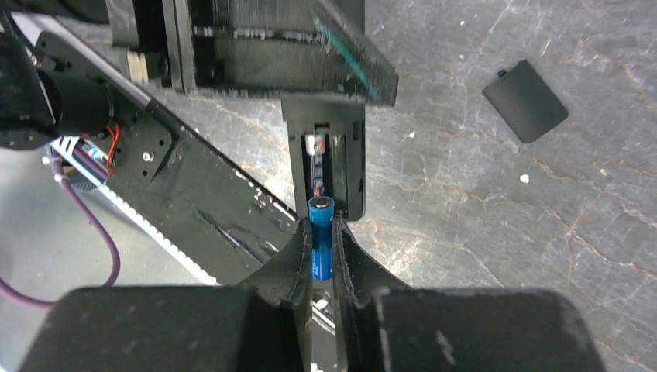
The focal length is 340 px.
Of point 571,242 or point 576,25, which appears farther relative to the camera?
point 571,242

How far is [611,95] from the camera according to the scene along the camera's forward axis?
0.250m

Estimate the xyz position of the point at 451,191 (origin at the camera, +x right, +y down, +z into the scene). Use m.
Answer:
(0.108, 0.005, 0.289)

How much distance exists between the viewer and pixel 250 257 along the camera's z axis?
13.58 inches

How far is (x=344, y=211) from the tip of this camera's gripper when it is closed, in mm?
28

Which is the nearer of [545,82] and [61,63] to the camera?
[545,82]

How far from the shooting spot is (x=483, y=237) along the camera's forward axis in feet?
0.946

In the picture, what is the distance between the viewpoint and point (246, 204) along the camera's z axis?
339 millimetres

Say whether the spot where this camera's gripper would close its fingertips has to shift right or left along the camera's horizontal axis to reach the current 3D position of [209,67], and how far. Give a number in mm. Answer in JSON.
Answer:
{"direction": "left", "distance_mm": 45}

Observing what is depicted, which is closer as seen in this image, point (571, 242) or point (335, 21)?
point (335, 21)

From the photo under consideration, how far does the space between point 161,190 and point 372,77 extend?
0.303 meters

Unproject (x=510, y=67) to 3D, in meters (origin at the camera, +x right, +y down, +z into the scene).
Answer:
(0.146, -0.094, 0.264)

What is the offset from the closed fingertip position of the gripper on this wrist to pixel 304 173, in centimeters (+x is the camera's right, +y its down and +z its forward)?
(-1.0, -2.4, 1.7)

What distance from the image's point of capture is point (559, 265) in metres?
0.276

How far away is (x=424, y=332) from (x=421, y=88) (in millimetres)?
279

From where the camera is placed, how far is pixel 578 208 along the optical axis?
0.875 ft

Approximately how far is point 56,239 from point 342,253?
1.526 ft

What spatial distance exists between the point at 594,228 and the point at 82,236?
0.528 m

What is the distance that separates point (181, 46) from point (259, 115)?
0.204 metres

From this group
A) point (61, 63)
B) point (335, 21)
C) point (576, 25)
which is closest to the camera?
point (335, 21)

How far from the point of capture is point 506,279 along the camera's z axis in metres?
0.288

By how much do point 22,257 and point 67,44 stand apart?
282 mm

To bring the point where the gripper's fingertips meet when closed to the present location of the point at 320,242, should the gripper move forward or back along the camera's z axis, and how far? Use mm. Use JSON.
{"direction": "back", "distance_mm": 37}

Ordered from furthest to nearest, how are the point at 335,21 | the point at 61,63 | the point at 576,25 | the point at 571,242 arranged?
the point at 61,63
the point at 571,242
the point at 576,25
the point at 335,21

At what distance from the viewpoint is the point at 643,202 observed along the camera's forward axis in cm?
25.5

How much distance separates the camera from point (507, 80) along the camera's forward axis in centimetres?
26.1

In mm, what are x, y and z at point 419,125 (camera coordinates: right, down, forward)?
(80, -52, 288)
